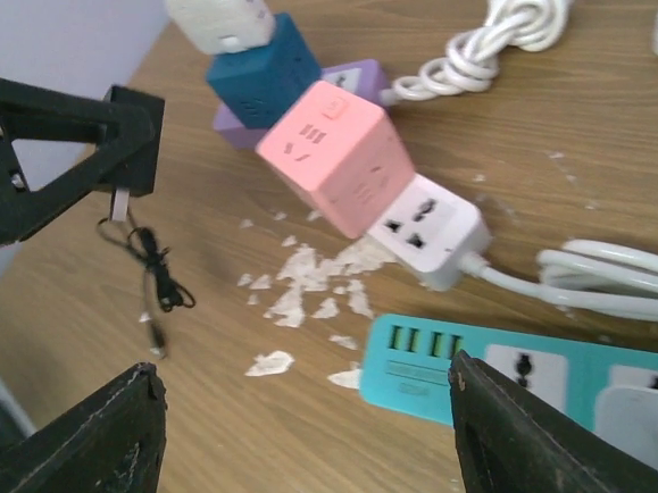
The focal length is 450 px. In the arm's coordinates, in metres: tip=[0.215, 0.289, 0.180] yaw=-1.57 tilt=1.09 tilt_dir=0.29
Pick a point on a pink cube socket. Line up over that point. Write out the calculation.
Pink cube socket: at (335, 147)
Spot straight below the gripper: (470, 454)
Error right in the picture: about -0.024 m
Error up in the picture: about 0.140 m
Picture right, in the arm's axes = (cos(yaw), sin(yaw)) = (cos(-1.57), sin(-1.57)) = (0.001, -1.000)
Picture up, in the arm's axes = (-sin(yaw), cos(yaw)) = (1.000, 0.001)
Move = error right * picture right + error up * picture up = -0.024 * (0.001, -1.000) + 0.140 * (1.000, 0.001) = (0.140, 0.024) m
Target = tip + move = (0.215, 0.289) + (0.140, 0.024) = (0.355, 0.313) m
Length of the move = sqrt(0.140^2 + 0.024^2) = 0.142 m
Lined up to begin with (within 0.02 m)? 0.142 >= 0.02, so no
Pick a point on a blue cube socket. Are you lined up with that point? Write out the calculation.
Blue cube socket: at (260, 81)
Spot straight below the gripper: (470, 454)
Error right in the picture: about -0.082 m
Error up in the picture: about 0.234 m
Picture right, in the arm's axes = (cos(yaw), sin(yaw)) = (cos(-1.57), sin(-1.57)) = (0.001, -1.000)
Picture up, in the arm's axes = (-sin(yaw), cos(yaw)) = (1.000, 0.001)
Move = error right * picture right + error up * picture up = -0.082 * (0.001, -1.000) + 0.234 * (1.000, 0.001) = (0.234, 0.082) m
Target = tip + move = (0.215, 0.289) + (0.234, 0.082) = (0.449, 0.371) m
Length of the move = sqrt(0.234^2 + 0.082^2) = 0.248 m
Lined up (within 0.02 m)? 0.248 >= 0.02, so no
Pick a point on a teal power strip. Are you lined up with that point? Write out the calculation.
Teal power strip: at (409, 351)
Spot straight below the gripper: (470, 454)
Error right in the picture: about -0.016 m
Error up in the picture: about 0.047 m
Picture right, in the arm's axes = (cos(yaw), sin(yaw)) = (cos(-1.57), sin(-1.57)) = (0.001, -1.000)
Picture up, in the arm's axes = (-sin(yaw), cos(yaw)) = (1.000, 0.001)
Move = error right * picture right + error up * picture up = -0.016 * (0.001, -1.000) + 0.047 * (1.000, 0.001) = (0.047, 0.016) m
Target = tip + move = (0.215, 0.289) + (0.047, 0.016) = (0.262, 0.305) m
Length of the move = sqrt(0.047^2 + 0.016^2) = 0.050 m
Lined up (within 0.02 m)? 0.050 >= 0.02, so no
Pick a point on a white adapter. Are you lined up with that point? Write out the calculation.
White adapter: at (215, 3)
Spot straight below the gripper: (470, 454)
Error right in the picture: about -0.083 m
Error up in the picture: about 0.253 m
Picture right, in the arm's axes = (cos(yaw), sin(yaw)) = (cos(-1.57), sin(-1.57)) = (0.001, -1.000)
Picture up, in the arm's axes = (-sin(yaw), cos(yaw)) = (1.000, 0.001)
Move = error right * picture right + error up * picture up = -0.083 * (0.001, -1.000) + 0.253 * (1.000, 0.001) = (0.253, 0.083) m
Target = tip + move = (0.215, 0.289) + (0.253, 0.083) = (0.468, 0.372) m
Length of the move = sqrt(0.253^2 + 0.083^2) = 0.266 m
Lined up (within 0.02 m)? 0.266 >= 0.02, so no
